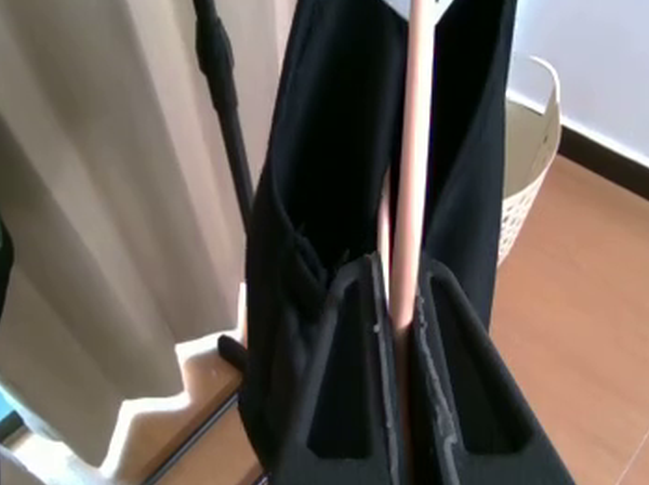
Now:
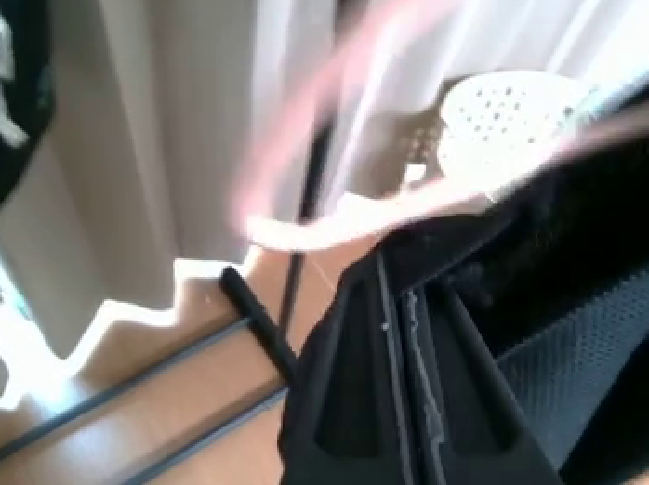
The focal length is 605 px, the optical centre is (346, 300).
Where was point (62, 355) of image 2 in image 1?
[96, 463]
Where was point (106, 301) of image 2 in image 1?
[124, 402]
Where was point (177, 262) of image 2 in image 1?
[177, 347]
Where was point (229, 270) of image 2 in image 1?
[223, 338]
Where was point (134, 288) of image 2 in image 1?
[144, 383]
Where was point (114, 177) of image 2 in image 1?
[87, 288]
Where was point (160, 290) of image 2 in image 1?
[168, 377]
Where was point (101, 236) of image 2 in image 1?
[94, 344]
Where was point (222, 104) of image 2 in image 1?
[161, 196]
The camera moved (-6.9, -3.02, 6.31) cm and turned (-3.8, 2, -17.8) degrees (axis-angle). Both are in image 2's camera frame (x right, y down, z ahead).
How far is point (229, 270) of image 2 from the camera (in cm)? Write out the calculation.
Match in image 1: (223, 338)
Lens distortion: small
Corrected for the turn = (223, 338) rotated by (3.8, -2, 17.8) degrees = (202, 256)
Disparity in x = 202 - 229 = -27 px
Pixels from centre = 202 - 346 = -144 px
Depth = (focal length × move right - pixels from centre × move ahead) / disparity = (605 × (-6.9) - (-144) × 6.31) / (-27) = (-4174.5 - (-908.64)) / (-27) = -3265.86 / (-27) = 121.0 cm
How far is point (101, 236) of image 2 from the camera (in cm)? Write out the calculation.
Match in image 1: (94, 344)
Lens distortion: small
Corrected for the turn = (94, 344) rotated by (3.8, -2, 17.8) degrees = (74, 221)
Disparity in x = 74 - 101 = -27 px
Pixels from centre = 74 - 346 = -272 px
Depth = (focal length × move right - pixels from centre × move ahead) / disparity = (605 × (-6.9) - (-272) × 6.31) / (-27) = (-4174.5 - (-1716.32)) / (-27) = -2458.18 / (-27) = 91.0 cm
